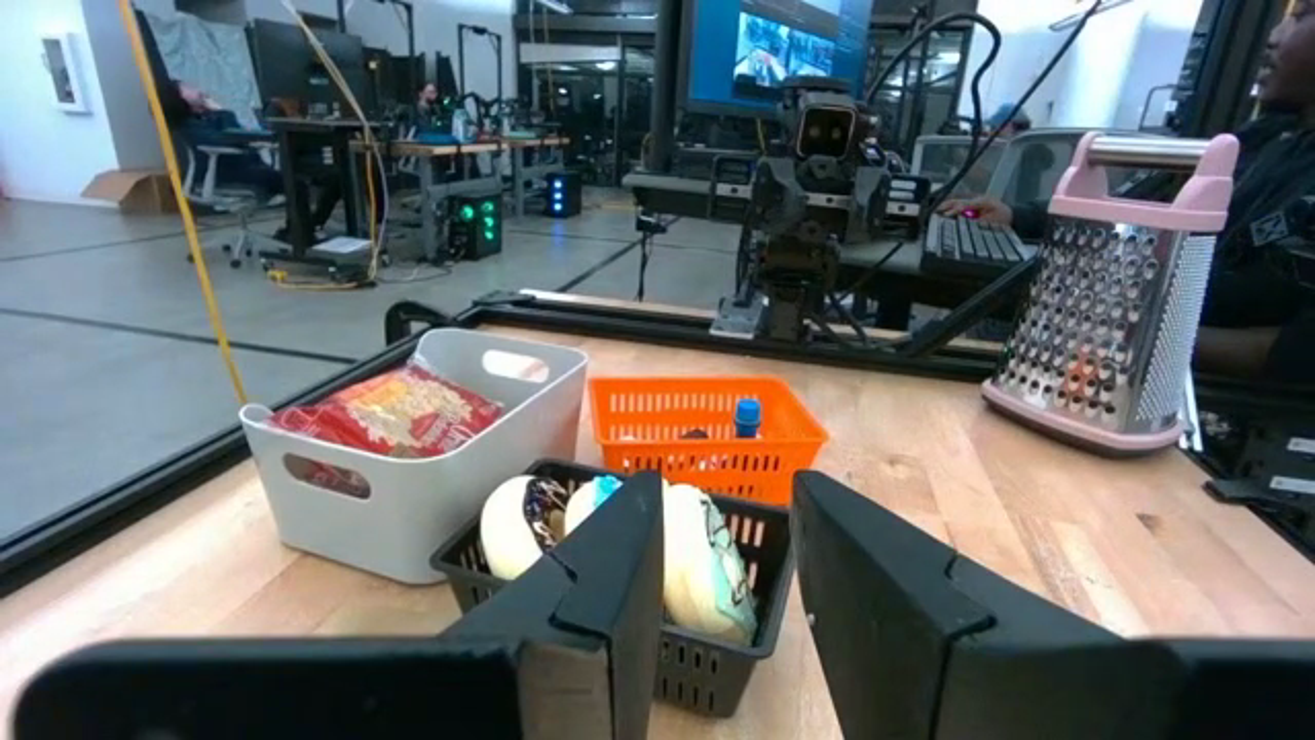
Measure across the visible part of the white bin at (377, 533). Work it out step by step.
Real span ≈ 19.7 cm
Edge pixels: (275, 520), (582, 396)
Span in pixels = sqrt((582 - 275)^2 + (520 - 396)^2) = 331 px
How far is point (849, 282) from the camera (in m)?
0.935
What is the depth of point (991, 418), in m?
0.624
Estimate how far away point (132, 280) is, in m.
3.973
